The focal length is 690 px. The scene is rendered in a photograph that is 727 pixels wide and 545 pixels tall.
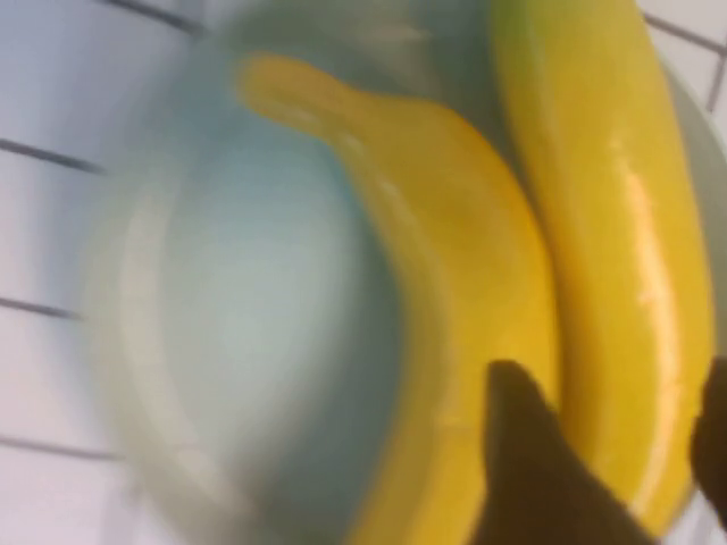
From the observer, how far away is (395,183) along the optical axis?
174 millimetres

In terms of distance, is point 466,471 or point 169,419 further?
point 169,419

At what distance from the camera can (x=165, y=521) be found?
224mm

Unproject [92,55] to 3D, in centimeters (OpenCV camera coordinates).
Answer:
(-7.1, -6.2, 18.5)

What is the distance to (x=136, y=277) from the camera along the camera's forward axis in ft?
0.656

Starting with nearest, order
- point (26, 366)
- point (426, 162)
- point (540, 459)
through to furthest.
point (540, 459) → point (426, 162) → point (26, 366)

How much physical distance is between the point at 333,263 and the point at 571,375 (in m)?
0.077

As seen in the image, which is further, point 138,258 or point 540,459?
point 138,258

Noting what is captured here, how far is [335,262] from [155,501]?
9.7 cm

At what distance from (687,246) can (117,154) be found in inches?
6.03

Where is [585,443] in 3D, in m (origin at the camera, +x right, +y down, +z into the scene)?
(0.059, 0.041, 0.184)

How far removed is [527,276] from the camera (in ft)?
0.582

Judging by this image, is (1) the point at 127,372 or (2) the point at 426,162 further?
(1) the point at 127,372

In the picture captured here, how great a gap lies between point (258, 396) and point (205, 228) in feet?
0.182

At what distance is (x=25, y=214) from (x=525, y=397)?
6.18 inches

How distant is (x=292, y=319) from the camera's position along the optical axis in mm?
215

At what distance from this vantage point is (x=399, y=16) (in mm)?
196

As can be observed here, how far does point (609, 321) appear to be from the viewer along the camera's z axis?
175 millimetres

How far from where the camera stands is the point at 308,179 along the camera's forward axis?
0.206 meters

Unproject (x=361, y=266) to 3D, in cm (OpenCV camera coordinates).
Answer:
(0.0, -0.7, 21.5)

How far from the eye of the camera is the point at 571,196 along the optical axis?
17.1 cm

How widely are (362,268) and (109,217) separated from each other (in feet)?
0.248

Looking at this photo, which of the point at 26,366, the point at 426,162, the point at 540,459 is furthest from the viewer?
the point at 26,366
